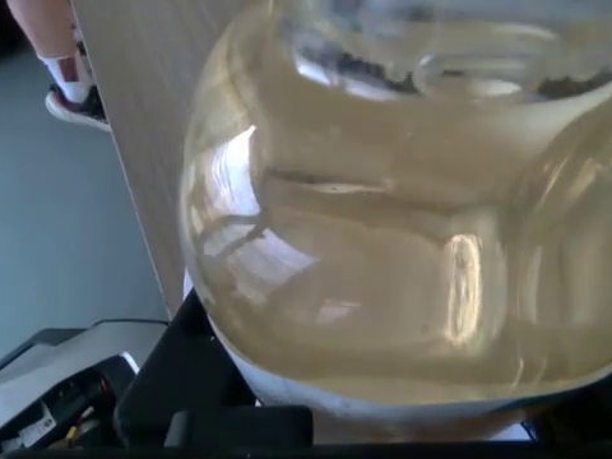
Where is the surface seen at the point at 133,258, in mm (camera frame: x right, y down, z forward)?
(-461, 76, 1157)

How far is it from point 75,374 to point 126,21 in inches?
24.35

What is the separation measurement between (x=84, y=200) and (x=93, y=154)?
0.527 ft

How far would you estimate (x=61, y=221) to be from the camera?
123.9cm

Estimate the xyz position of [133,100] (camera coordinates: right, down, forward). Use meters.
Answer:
(-0.169, -0.128, 0.421)

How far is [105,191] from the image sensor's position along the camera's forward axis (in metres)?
1.261

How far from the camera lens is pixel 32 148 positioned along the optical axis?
136.4 cm

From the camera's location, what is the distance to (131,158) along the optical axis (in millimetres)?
389

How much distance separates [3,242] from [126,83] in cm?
105.8

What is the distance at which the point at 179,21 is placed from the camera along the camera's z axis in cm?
46.6

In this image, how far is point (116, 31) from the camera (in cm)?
47.0

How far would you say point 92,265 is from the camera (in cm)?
116.8

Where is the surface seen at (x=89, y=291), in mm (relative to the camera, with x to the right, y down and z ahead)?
(-564, 162, 1137)

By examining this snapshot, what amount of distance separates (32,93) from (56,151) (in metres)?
0.284

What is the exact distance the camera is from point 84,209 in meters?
1.245

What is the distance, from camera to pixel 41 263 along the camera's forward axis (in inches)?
46.86

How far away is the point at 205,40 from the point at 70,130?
113.2 centimetres

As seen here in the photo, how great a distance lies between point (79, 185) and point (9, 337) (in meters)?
0.448
